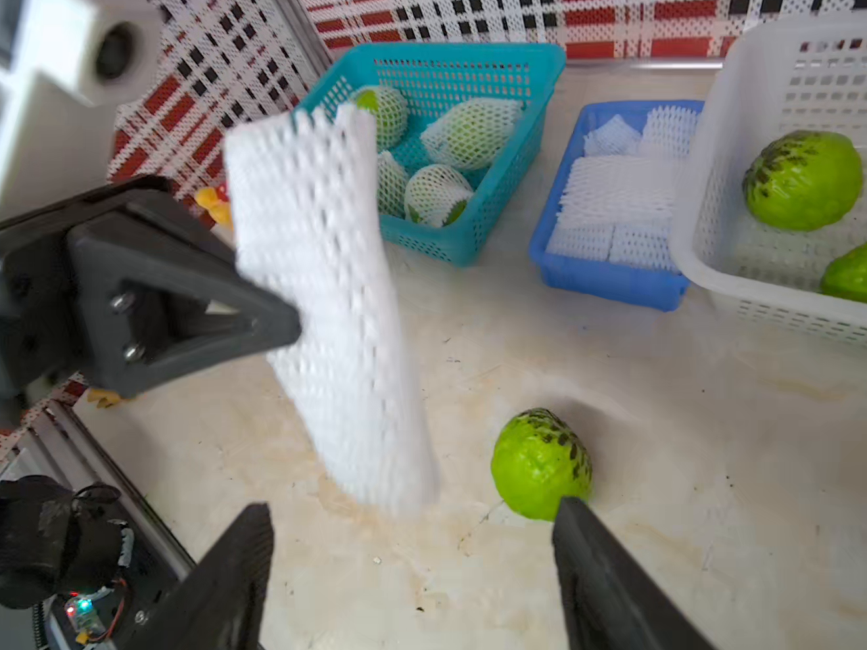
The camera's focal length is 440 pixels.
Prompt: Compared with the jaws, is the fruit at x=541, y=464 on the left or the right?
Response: right

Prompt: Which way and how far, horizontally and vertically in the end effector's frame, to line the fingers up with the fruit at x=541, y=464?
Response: You'd move 95 millimeters to the right and 158 millimeters down.

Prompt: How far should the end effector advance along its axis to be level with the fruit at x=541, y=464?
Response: Still 163 millimeters.

